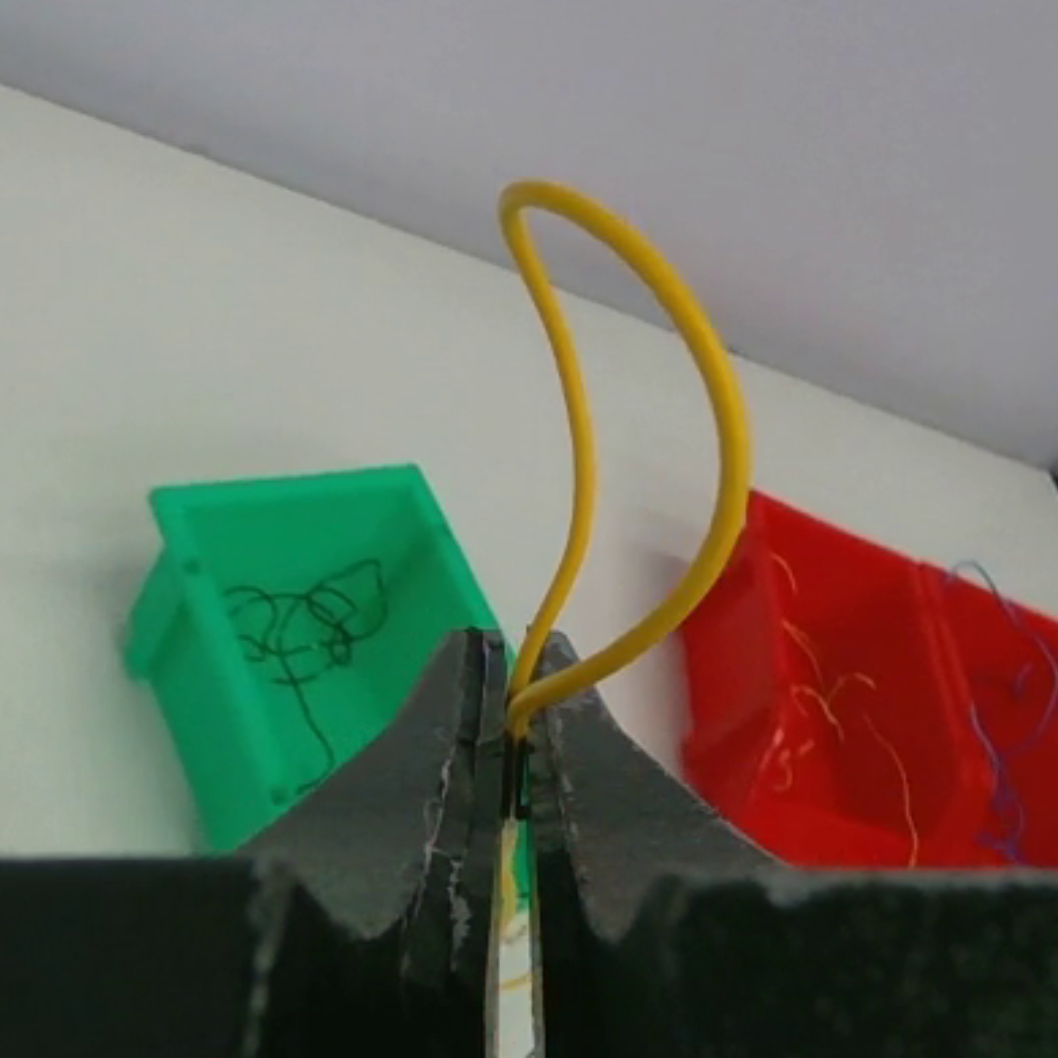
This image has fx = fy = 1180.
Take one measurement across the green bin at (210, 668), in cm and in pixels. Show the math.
Physical span ≈ 13.7 cm
Edges: (147, 689), (462, 549)
Apparent span = sqrt((462 - 147)^2 + (689 - 549)^2) = 345 px
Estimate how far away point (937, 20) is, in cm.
69.1
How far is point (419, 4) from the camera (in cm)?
65.0
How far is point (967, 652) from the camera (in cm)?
68.6
